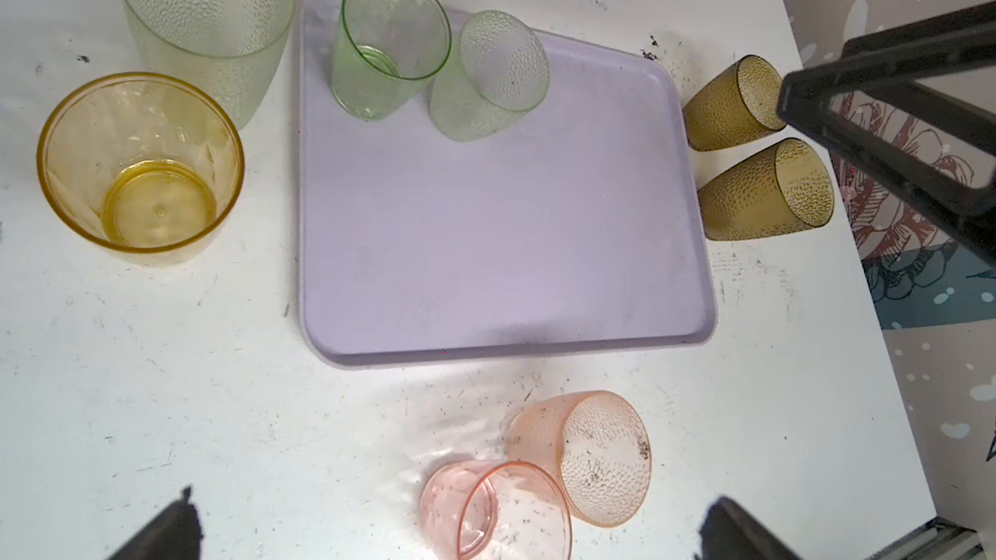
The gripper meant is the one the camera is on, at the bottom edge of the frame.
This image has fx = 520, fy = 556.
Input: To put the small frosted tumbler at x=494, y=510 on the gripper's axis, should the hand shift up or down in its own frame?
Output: down
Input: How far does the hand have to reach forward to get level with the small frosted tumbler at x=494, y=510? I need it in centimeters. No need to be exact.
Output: 17 cm
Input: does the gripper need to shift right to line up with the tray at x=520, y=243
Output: yes
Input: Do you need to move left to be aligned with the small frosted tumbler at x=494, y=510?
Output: no
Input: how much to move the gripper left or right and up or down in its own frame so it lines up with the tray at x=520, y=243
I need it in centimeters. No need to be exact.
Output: 6 cm right, 11 cm down
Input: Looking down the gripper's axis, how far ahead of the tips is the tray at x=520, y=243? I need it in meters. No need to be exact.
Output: 0.31 m
